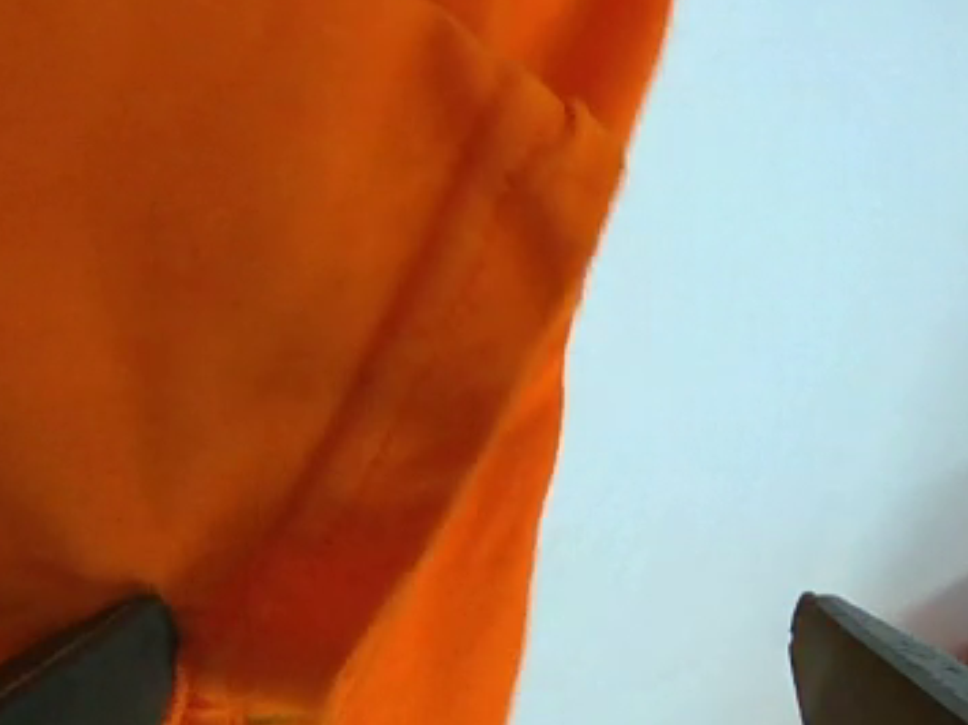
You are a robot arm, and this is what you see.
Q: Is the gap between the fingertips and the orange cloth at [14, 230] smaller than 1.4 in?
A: No
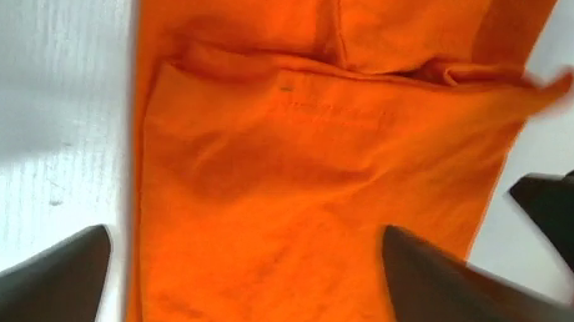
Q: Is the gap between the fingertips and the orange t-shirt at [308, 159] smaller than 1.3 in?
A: No
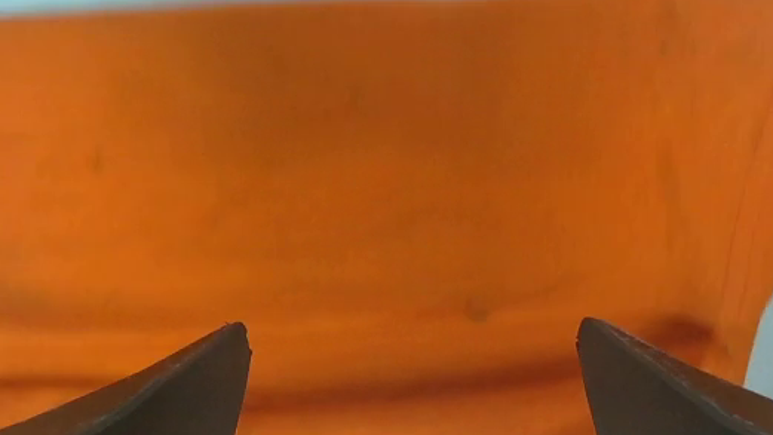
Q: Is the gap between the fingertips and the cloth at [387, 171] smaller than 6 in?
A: Yes
